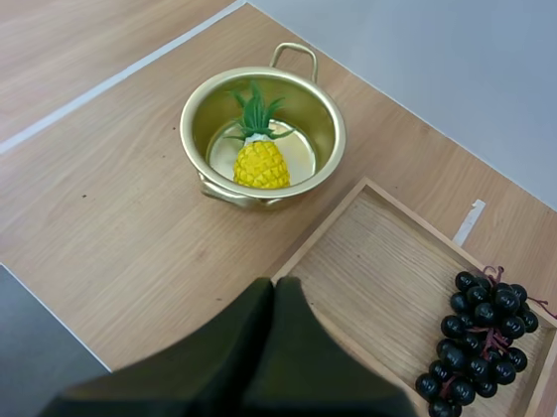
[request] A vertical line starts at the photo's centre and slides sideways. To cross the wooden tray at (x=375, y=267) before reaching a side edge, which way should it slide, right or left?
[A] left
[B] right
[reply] B
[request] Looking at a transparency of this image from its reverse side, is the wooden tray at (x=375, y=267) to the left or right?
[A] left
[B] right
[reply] A
